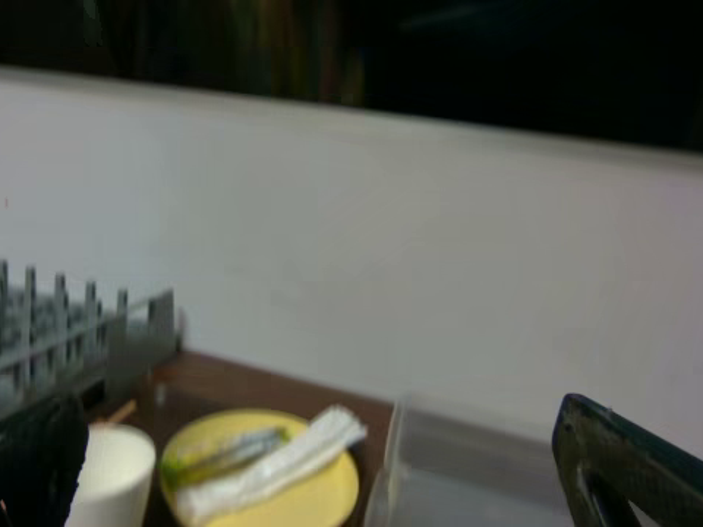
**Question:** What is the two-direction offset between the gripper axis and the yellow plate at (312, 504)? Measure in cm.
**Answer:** left: 0.2, then down: 31.1

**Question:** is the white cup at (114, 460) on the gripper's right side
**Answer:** No

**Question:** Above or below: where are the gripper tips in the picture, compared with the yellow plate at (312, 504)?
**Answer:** Above

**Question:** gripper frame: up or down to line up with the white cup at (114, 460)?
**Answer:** down

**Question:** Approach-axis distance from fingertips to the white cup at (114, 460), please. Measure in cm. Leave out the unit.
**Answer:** 19.1

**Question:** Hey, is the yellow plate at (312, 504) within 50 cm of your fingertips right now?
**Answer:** Yes

